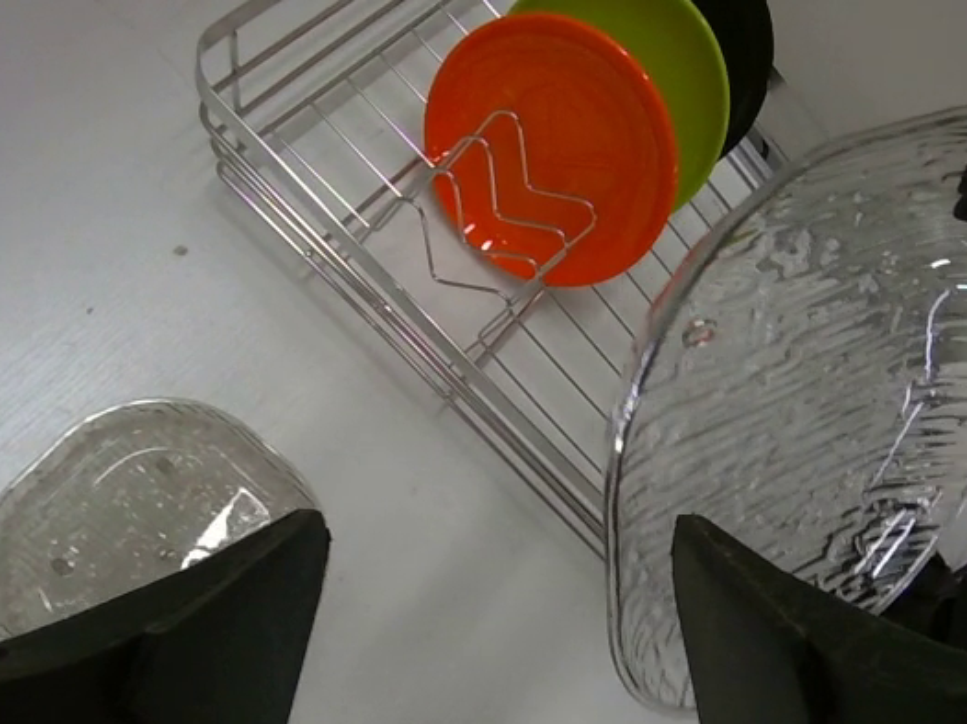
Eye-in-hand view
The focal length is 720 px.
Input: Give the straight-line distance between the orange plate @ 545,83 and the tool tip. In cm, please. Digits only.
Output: 30.6
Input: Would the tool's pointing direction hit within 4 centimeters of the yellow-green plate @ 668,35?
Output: no
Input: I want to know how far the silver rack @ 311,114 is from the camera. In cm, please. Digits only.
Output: 42.5
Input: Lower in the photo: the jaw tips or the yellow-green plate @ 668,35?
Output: the jaw tips
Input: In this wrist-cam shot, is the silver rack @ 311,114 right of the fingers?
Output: no
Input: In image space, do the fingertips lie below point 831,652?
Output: no
